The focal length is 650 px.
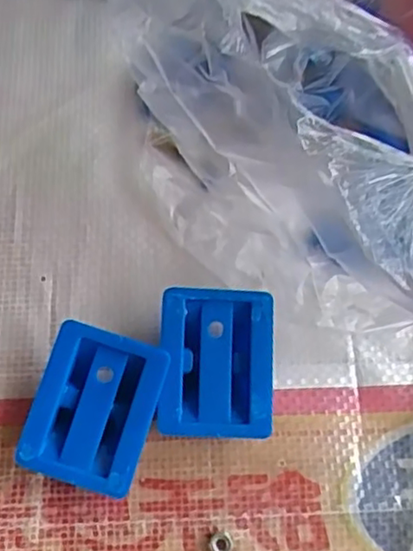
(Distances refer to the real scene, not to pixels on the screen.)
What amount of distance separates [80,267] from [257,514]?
0.317 feet

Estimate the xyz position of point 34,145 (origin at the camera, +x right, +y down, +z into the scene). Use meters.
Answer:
(-0.063, -0.047, 0.232)

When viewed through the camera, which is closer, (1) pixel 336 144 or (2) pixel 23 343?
(1) pixel 336 144

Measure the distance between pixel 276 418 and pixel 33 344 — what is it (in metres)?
0.082

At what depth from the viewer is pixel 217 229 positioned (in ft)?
0.730

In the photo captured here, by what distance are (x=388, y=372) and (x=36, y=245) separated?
12.6cm

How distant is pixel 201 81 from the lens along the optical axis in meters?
0.187

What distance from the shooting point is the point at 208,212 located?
0.225m

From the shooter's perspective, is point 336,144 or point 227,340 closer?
point 336,144

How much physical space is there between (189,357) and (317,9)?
0.111m

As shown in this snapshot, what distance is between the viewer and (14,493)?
0.632 ft

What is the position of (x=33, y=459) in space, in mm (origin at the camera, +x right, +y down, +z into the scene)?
(-51, 53, 187)

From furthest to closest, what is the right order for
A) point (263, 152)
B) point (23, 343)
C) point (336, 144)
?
point (23, 343) > point (263, 152) > point (336, 144)

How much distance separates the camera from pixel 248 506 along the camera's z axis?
201mm

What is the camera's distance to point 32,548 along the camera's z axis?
189 millimetres

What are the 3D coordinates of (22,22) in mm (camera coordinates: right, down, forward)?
(-73, -100, 248)

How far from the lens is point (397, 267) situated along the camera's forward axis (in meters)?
0.155

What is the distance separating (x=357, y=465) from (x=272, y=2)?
143 millimetres

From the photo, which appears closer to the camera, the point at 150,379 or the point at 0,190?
the point at 150,379

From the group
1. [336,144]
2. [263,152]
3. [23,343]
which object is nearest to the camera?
[336,144]

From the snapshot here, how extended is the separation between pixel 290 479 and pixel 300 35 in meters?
0.135

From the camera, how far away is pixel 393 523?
0.675 ft

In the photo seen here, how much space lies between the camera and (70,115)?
239 millimetres
